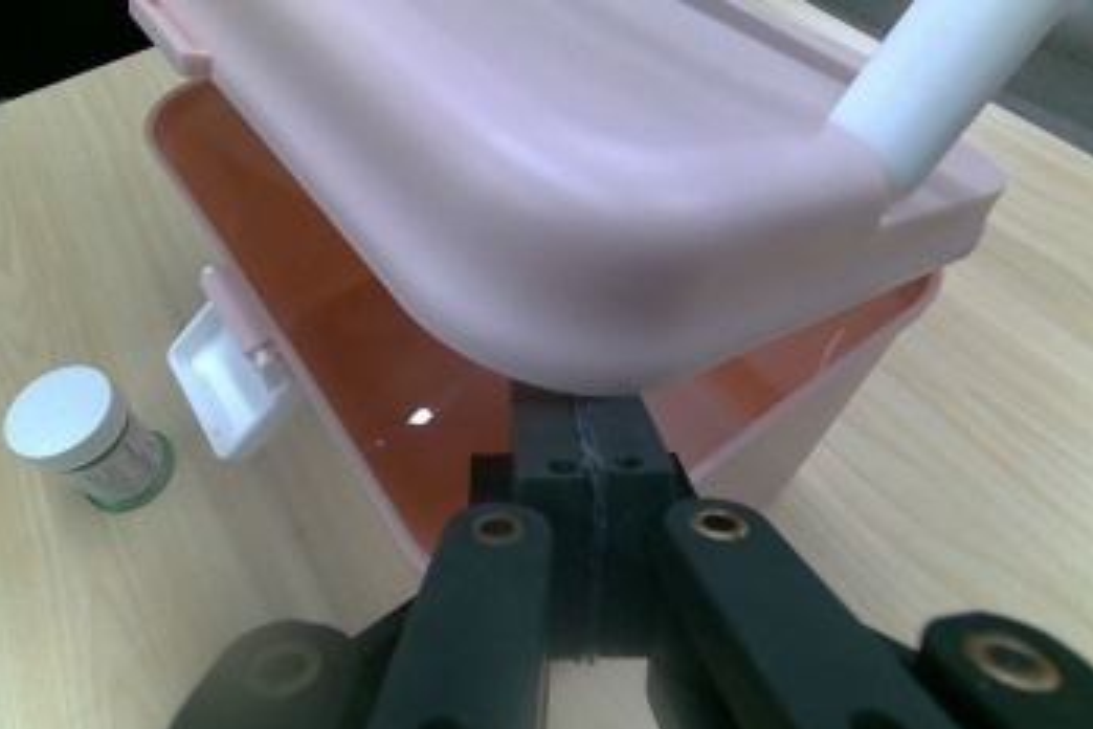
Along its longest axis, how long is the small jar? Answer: 0.065 m
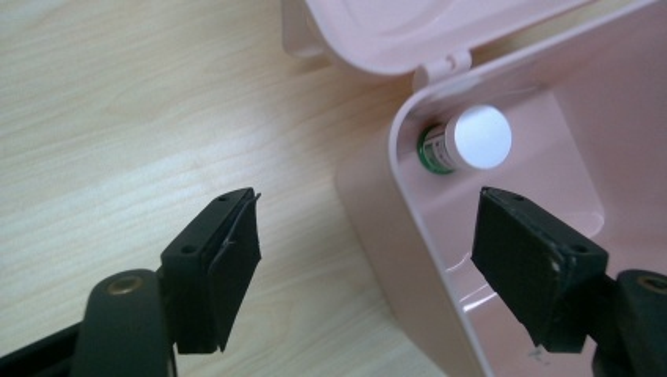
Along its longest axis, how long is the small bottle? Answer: 0.064 m
